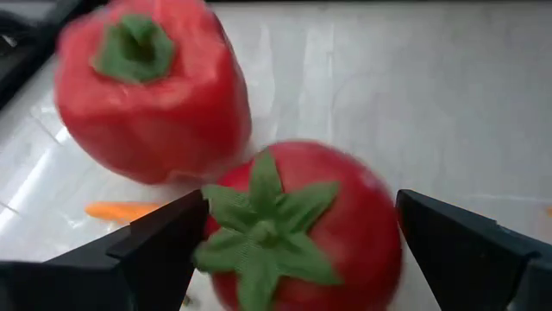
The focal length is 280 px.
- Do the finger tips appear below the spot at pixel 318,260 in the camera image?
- No.
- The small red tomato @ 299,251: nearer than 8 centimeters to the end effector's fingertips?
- Yes.
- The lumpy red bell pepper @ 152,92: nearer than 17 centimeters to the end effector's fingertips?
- Yes.
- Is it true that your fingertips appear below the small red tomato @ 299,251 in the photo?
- No.
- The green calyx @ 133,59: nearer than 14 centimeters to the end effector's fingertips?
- Yes.
